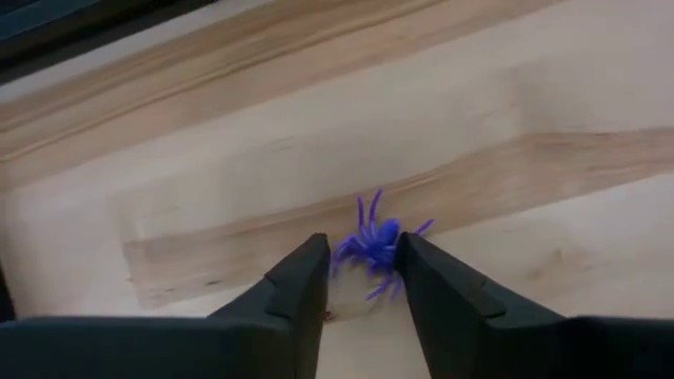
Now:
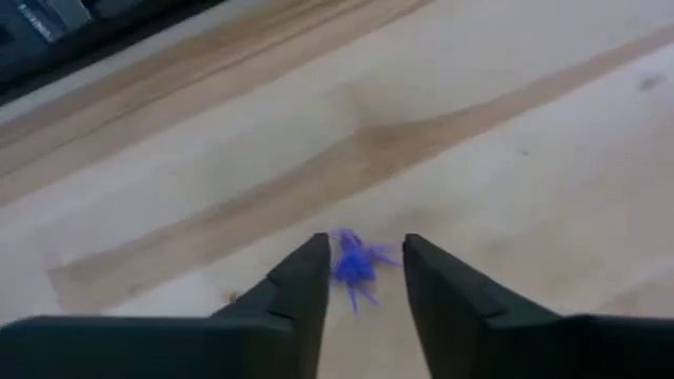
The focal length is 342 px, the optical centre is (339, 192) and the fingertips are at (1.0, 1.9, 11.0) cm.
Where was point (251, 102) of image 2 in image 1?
[383, 76]
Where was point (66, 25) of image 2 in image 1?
out of view
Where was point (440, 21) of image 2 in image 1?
out of view
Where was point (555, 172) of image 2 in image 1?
out of view
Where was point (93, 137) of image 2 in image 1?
[192, 95]
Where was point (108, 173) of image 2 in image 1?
[203, 140]
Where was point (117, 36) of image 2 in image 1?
out of view
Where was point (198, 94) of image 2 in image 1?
[320, 57]
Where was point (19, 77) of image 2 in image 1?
[125, 13]
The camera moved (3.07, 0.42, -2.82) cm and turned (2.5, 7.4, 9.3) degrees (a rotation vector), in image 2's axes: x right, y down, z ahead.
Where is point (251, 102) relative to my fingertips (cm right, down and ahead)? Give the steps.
Match in image 1: (383, 76)
Lens distortion: small
Corrected for the turn = (383, 76) rotated by (-2.5, -7.4, -9.3) degrees = (321, 91)
Shift in x = 321 - 251 = 70 px
Pixels from centre = 321 - 339 = -18 px
Depth = (focal length × move right - pixels from centre × move ahead) / shift = (342 × 3.07 - (-18) × (-2.82)) / 70 = (1049.94 - 50.76) / 70 = 999.18 / 70 = 14.3 cm
Right of the camera = (x - centre x) × depth / focal length = (251 - 339) × 14.3 / 342 = -3.7 cm
Down from the camera = (y - centre y) × depth / focal length = (102 - 192) × 14.3 / 342 = -3.8 cm
Offset = (right, down, depth) - fingertips = (-3.7, -3.8, 14.3) - (1.0, 1.9, 11.0) = (-4.7, -5.7, 3.3) cm
Is that point where the fingertips would close? no
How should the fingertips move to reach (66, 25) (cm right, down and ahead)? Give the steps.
Match in image 1: out of view, so can't triangulate
Depth ≈ 11.5 cm
Right of the camera = (x - centre x) × depth / focal length = (66 - 339) × 11.5 / 342 = -9.2 cm
Down from the camera = (y - centre y) × depth / focal length = (25 - 192) × 11.5 / 342 = -5.6 cm
Offset = (right, down, depth) - fingertips = (-9.2, -5.6, 11.5) - (1.0, 1.9, 11.0) = (-10.2, -7.5, 0.5) cm
Is that point where the fingertips would close? no
